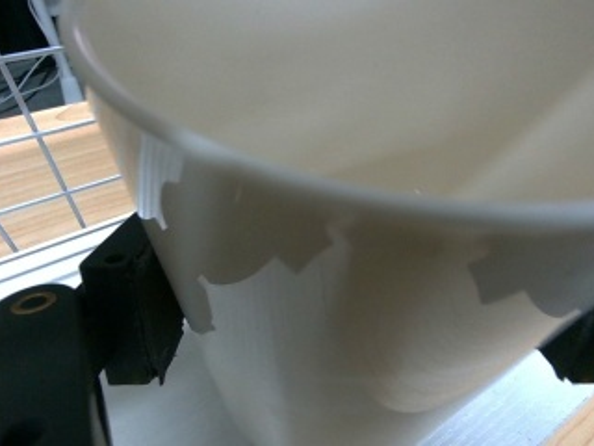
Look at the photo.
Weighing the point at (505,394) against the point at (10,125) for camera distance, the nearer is the point at (505,394).
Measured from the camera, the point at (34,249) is 163 mm away.
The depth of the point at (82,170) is 217 mm.
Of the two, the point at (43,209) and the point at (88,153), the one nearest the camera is the point at (43,209).
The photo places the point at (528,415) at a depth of 120 mm.
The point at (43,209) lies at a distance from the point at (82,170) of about 32 mm.
